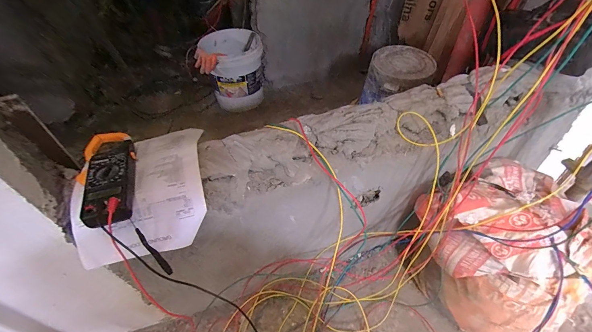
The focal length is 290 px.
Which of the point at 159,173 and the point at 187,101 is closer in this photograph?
the point at 159,173

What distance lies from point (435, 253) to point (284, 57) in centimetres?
122.5

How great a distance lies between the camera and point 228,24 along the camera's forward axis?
1.409m

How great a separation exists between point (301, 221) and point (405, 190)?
0.953 feet

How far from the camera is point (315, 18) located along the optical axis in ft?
4.868

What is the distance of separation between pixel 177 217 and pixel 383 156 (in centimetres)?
43.4

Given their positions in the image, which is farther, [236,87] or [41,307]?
[236,87]

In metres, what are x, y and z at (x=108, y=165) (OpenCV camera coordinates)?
(-0.325, 0.000, 0.503)

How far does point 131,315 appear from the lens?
29.38 inches

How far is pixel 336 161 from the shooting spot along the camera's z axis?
61.1 cm

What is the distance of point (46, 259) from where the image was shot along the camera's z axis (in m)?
0.523

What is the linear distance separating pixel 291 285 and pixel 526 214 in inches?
25.06

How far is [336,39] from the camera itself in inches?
62.20

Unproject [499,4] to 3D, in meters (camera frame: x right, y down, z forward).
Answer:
(0.873, -0.694, 1.241)

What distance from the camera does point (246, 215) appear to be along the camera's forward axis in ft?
1.992

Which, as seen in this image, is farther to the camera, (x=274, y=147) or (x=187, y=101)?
(x=187, y=101)

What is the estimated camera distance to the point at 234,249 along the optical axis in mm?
703

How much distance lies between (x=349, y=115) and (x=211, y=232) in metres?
0.384

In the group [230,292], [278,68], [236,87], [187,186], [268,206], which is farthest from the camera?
[278,68]

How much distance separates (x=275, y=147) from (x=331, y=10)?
121.0 cm

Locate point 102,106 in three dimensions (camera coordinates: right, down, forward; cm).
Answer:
(-98.9, -30.6, 148.5)

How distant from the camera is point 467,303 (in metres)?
0.715

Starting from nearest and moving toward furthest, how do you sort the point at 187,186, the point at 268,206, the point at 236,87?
the point at 187,186, the point at 268,206, the point at 236,87
